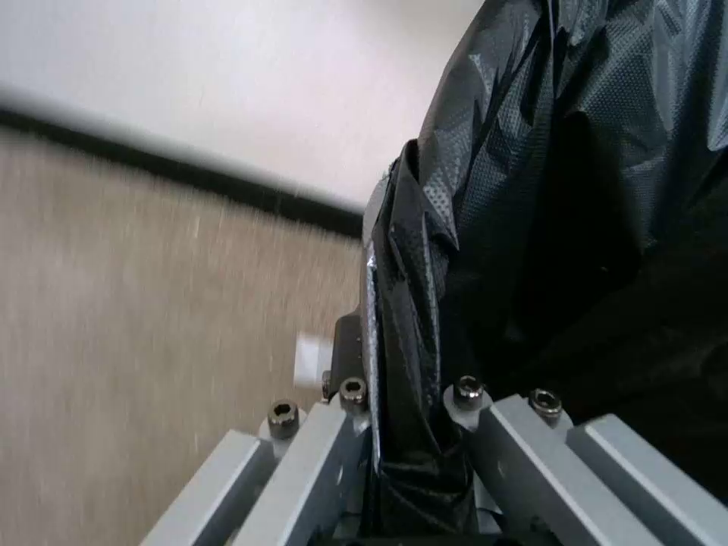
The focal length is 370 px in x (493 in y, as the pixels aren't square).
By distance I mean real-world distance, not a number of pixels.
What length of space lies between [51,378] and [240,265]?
229mm

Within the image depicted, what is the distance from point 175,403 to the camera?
1.380 feet

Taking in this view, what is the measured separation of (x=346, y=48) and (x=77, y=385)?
402 millimetres

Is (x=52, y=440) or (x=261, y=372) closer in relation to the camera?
(x=52, y=440)

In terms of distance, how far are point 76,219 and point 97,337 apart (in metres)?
0.145

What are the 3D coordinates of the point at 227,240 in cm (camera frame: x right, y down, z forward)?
(-19.8, -4.0, 53.6)

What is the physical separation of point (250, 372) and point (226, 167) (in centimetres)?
21.6

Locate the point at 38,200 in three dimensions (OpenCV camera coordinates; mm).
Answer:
(-430, -76, 481)

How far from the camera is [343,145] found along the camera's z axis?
1.588 ft

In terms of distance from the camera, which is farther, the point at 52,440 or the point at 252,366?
the point at 252,366

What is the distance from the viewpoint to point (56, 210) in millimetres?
484

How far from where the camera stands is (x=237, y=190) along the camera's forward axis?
53.2 centimetres

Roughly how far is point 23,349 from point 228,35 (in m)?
0.341

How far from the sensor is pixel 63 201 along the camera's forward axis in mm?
491

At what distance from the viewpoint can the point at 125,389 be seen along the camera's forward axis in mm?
411

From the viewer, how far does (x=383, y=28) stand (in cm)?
39.3

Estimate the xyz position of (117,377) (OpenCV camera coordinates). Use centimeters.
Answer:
(-28.0, 8.5, 41.4)

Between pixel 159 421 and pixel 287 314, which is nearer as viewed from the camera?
pixel 159 421

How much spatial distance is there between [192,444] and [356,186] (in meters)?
0.321

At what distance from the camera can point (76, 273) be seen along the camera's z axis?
0.457 m

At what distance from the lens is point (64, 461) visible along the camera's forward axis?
361 millimetres
